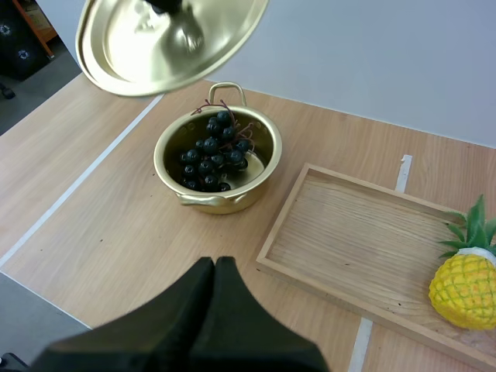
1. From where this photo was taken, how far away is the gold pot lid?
Around 243mm.
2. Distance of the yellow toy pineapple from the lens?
Around 267mm.
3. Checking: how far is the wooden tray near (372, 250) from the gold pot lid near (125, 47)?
Around 329mm.
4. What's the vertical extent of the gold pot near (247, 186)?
Around 91mm.
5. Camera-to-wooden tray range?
Around 353mm.
